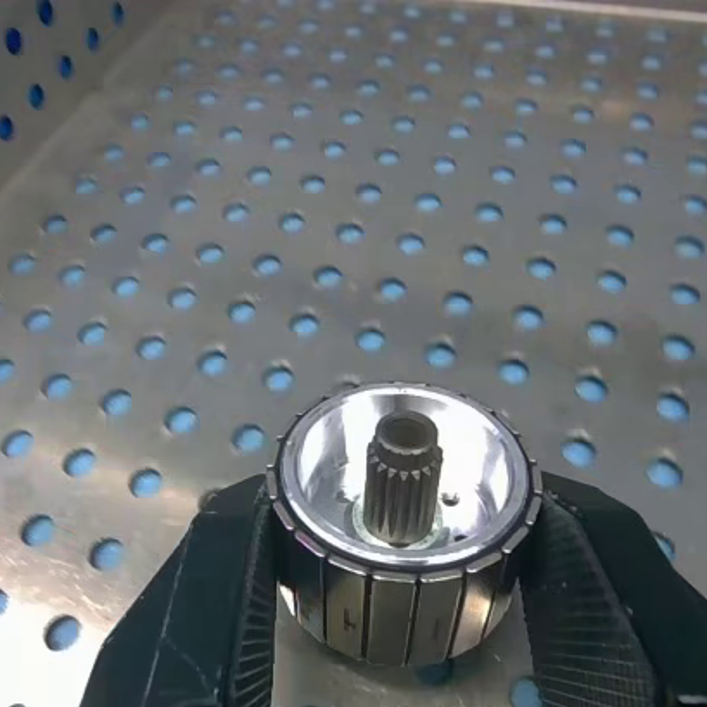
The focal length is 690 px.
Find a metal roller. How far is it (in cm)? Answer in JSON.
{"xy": [403, 521], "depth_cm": 9.0}
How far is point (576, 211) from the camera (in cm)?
18.3
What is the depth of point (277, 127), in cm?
21.3
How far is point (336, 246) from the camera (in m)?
0.180
